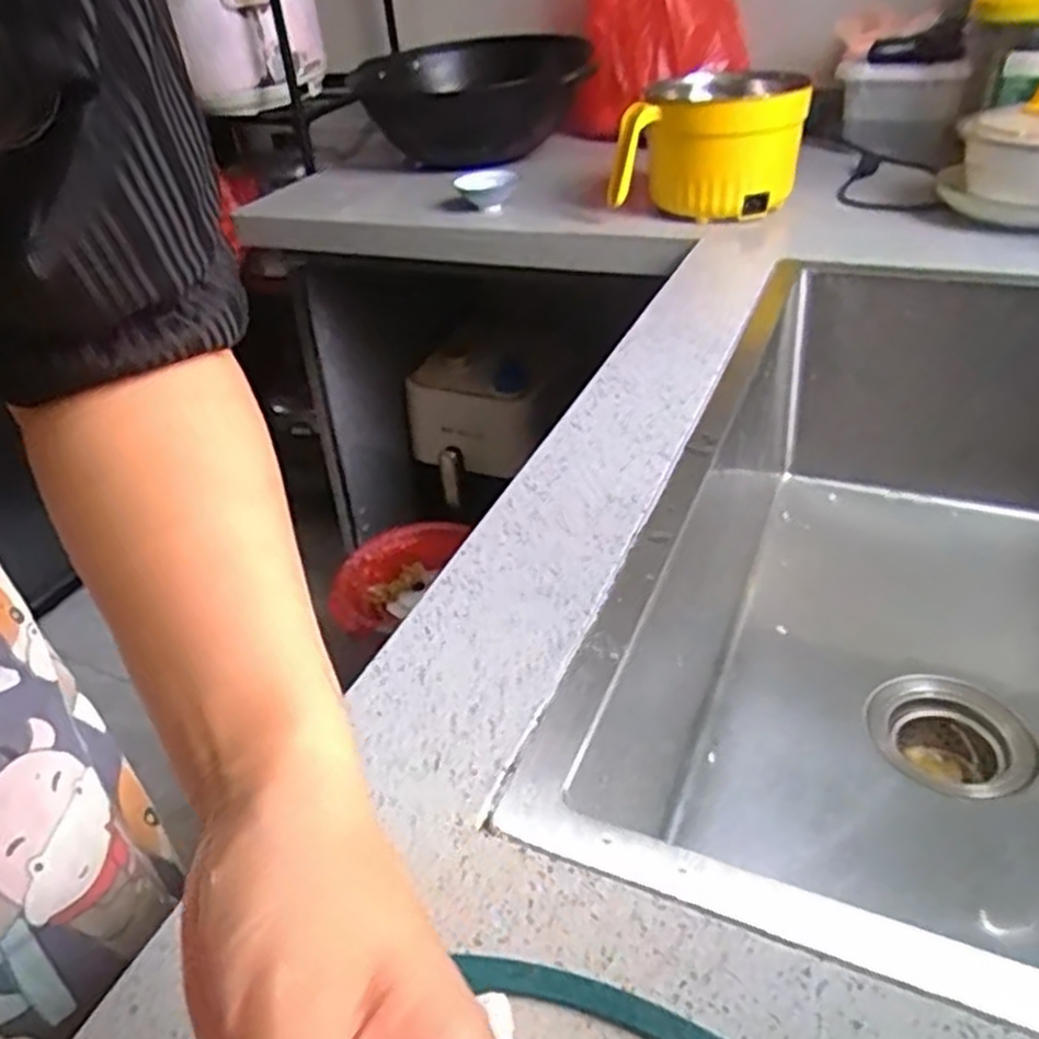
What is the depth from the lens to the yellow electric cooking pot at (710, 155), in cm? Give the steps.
Opposite edges: (615, 146), (801, 146)
Actual size parallel to the image plane ≈ 20.7 cm
Apparent size = 801 − 615 = 186 px
Focal length ≈ 840 px
Depth = focal length × actual size ÷ apparent size = 840 × 20.7 ÷ 186 = 93.5 cm
